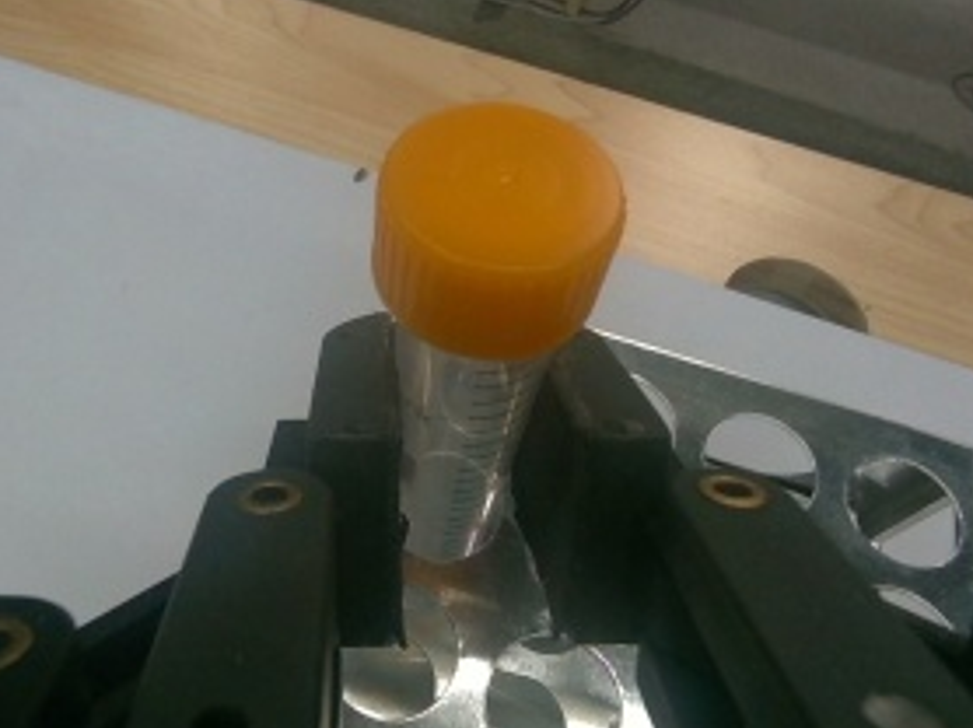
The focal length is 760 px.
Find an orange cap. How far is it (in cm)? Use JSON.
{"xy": [498, 187], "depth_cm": 5.6}
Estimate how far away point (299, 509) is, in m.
0.07
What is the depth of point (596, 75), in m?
1.37
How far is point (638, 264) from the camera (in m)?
0.24
